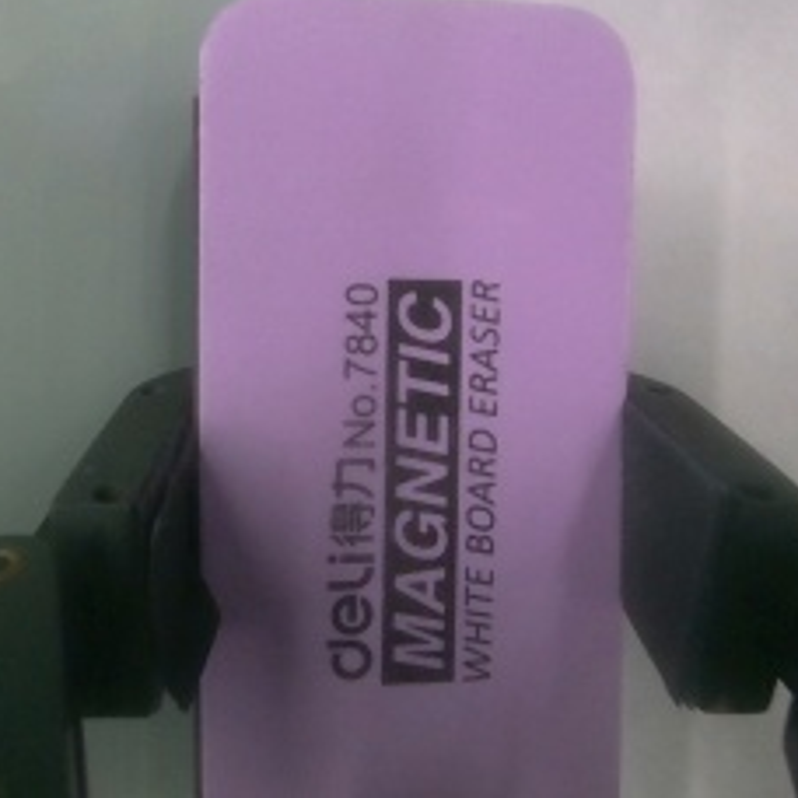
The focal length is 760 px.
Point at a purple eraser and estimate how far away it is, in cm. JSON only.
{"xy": [414, 120], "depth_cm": 8.0}
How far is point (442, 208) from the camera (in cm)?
8.0
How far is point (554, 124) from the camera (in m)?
0.080
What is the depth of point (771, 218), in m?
0.160
